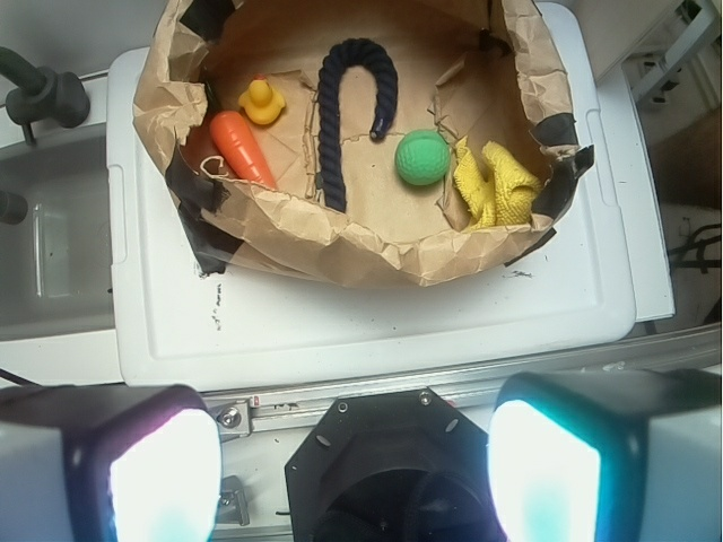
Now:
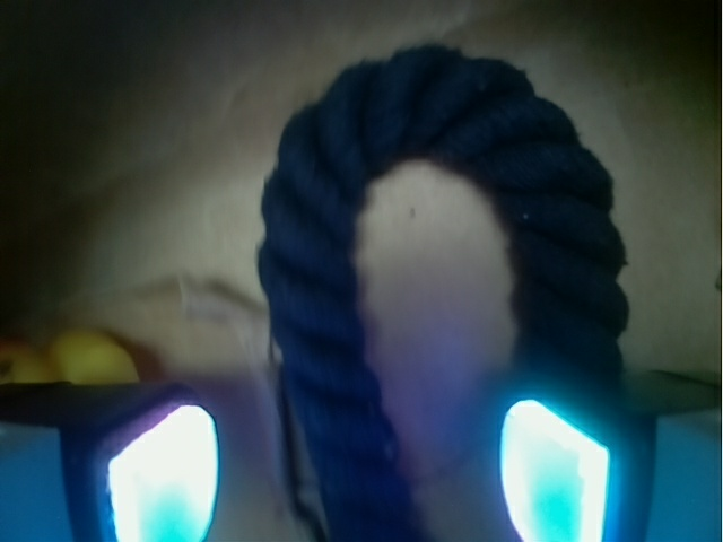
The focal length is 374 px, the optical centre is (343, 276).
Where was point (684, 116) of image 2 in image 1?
[436, 62]
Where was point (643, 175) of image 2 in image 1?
[420, 74]
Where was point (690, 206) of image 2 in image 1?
[431, 84]
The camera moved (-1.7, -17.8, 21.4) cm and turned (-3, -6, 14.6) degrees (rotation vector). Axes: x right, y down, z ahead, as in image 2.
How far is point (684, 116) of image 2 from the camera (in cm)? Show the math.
Match in image 1: (436, 62)
Lens distortion: too large to triangulate
Depth by eye ≈ 7.4 cm
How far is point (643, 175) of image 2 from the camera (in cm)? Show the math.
Match in image 1: (420, 74)
Lens distortion: too large to triangulate
Depth by eye ≈ 7.6 cm
